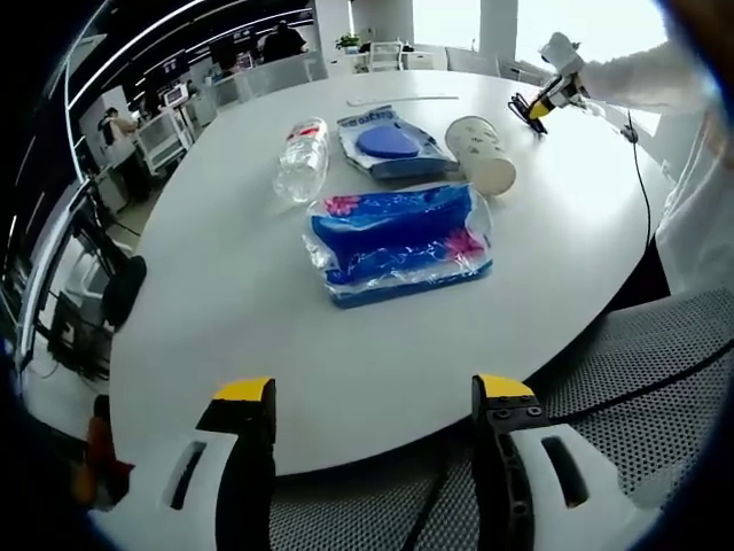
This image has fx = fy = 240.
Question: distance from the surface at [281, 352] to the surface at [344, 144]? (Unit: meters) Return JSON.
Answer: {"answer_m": 0.272}

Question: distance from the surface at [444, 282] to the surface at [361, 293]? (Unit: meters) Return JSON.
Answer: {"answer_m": 0.061}

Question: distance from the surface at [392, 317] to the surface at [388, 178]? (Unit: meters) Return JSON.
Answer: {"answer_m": 0.165}

